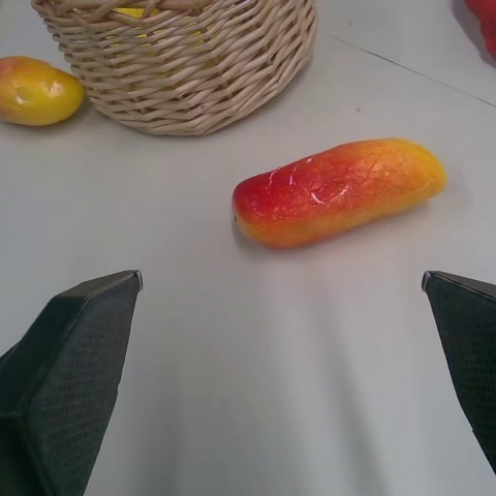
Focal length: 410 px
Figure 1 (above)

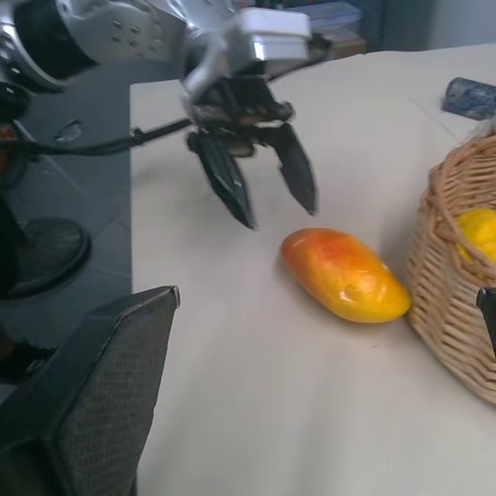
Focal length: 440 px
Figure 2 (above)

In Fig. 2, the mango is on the right.
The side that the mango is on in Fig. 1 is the right.
